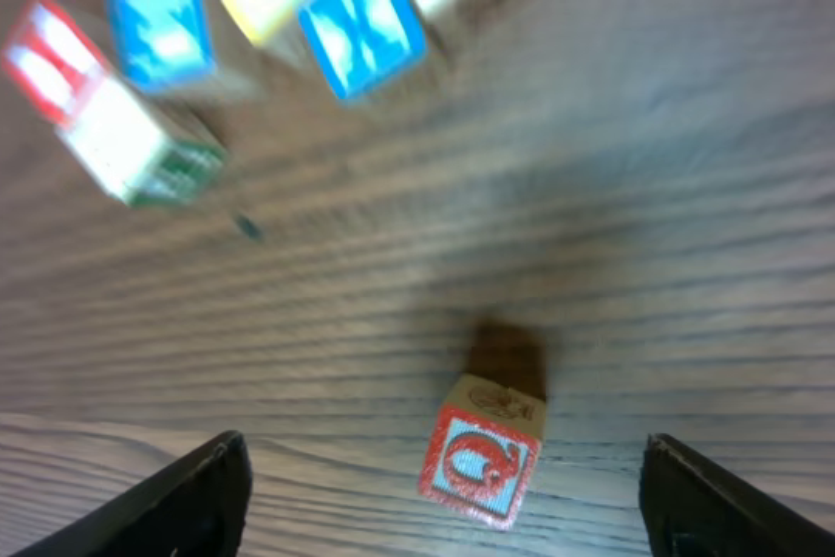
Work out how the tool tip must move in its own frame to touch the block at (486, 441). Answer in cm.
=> right by 1.2 cm; down by 2.7 cm; forward by 3.4 cm
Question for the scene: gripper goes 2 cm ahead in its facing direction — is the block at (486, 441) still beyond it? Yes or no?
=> yes
